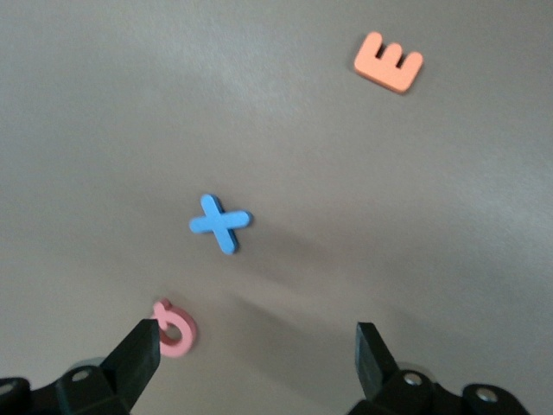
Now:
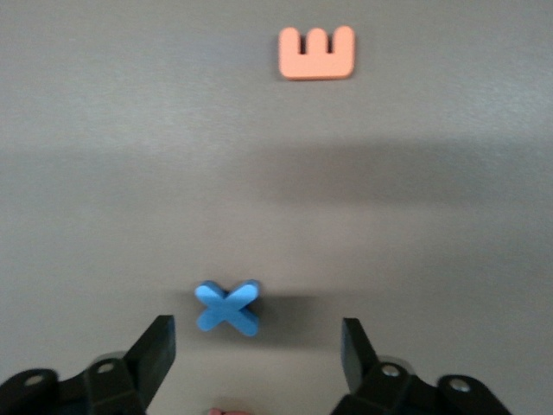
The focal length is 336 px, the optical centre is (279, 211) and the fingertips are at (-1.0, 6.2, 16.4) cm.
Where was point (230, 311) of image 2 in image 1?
[220, 226]
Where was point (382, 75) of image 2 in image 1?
[428, 104]
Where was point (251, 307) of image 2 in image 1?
[237, 231]
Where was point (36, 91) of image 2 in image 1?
out of view
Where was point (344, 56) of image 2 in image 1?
[407, 75]
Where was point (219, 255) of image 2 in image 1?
[232, 179]
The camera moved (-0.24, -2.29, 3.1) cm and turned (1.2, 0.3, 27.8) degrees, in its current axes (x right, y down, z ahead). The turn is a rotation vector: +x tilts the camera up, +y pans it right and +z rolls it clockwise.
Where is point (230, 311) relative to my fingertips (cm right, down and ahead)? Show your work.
Match in image 1: (220, 226)
Lens distortion: small
With the camera's turn undone = (220, 226) rotated by (-1.2, -0.3, -27.8) degrees = (234, 259)
Disparity in y = 259 − 311 = -52 px
Pixels from centre = 259 − 211 = 48 px
Depth = (focal length × move down − pixels from centre × move ahead) ÷ disparity = (336 × (-2.29) − 48 × 3.1) ÷ (-52) = (-769.44 − 148.8) ÷ (-52) = -918.24 ÷ (-52) = 17.7 cm
Right of the camera = (x − centre x) × depth ÷ focal length = (230 − 279) × 17.7 ÷ 336 = -2.6 cm
Down from the camera = (y − centre y) × depth ÷ focal length = (311 − 211) × 17.7 ÷ 336 = 5.3 cm
From the fingertips = (right, down, depth) − fingertips = (-2.6, 5.3, 17.7) − (-1.0, 6.2, 16.4) = (-1.6, -0.9, 1.3) cm
Would the fingertips close on that exact spot? maybe
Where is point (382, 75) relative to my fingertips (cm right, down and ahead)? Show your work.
Match in image 1: (428, 104)
Lens distortion: small
With the camera's turn undone = (428, 104) rotated by (-1.2, -0.3, -27.8) degrees = (360, 56)
Disparity in x = 360 − 382 = -22 px
Pixels from centre = 360 − 279 = 81 px
Depth = (focal length × move right − pixels from centre × move ahead) ÷ disparity = (336 × (-0.24) − 81 × 3.1) ÷ (-22) = (-80.64 − 251.1) ÷ (-22) = -331.74 ÷ (-22) = 15.1 cm
Right of the camera = (x − centre x) × depth ÷ focal length = (382 − 279) × 15.1 ÷ 336 = 4.6 cm
Down from the camera = (y − centre y) × depth ÷ focal length = (75 − 211) × 15.1 ÷ 336 = -6.1 cm
From the fingertips = (right, down, depth) − fingertips = (4.6, -6.1, 15.1) − (-1.0, 6.2, 16.4) = (5.6, -12.3, -1.3) cm
Would the fingertips close on that exact spot? no
